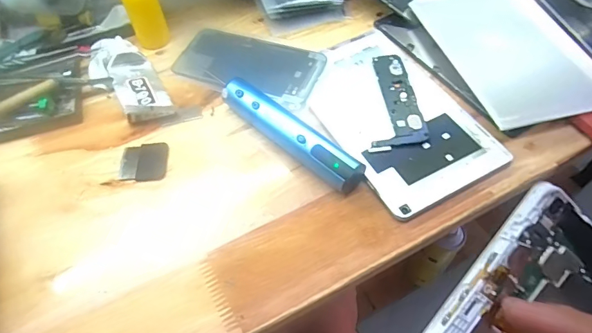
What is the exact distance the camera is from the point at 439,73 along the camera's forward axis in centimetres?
41.5

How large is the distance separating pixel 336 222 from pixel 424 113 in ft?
0.46

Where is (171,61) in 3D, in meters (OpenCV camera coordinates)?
(-0.133, -0.112, 0.446)

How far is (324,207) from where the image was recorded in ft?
1.13

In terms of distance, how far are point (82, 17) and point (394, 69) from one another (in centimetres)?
34.6

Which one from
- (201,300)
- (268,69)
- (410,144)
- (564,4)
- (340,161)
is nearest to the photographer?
(201,300)

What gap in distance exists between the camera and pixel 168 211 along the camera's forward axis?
13.66 inches

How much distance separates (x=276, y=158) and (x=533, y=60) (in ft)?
0.87

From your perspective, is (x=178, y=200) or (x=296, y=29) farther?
(x=296, y=29)

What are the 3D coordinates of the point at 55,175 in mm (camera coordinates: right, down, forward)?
(-214, 8, 370)

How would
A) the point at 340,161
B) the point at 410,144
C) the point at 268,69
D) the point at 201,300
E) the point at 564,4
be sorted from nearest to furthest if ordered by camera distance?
the point at 201,300, the point at 340,161, the point at 410,144, the point at 268,69, the point at 564,4

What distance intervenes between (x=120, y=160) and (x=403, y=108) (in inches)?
10.40

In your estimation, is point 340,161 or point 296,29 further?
point 296,29

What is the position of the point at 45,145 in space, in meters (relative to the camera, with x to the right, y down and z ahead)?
(-0.237, -0.020, 0.394)

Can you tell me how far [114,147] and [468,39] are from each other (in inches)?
14.43

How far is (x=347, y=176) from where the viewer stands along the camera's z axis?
33.0 centimetres

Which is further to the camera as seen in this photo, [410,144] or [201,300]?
[410,144]

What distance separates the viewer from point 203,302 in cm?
30.2

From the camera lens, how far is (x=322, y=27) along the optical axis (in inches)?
18.30

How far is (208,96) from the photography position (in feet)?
1.36

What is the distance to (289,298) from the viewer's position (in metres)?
0.30

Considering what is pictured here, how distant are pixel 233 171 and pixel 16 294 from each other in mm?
186

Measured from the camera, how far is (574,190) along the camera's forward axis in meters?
0.96
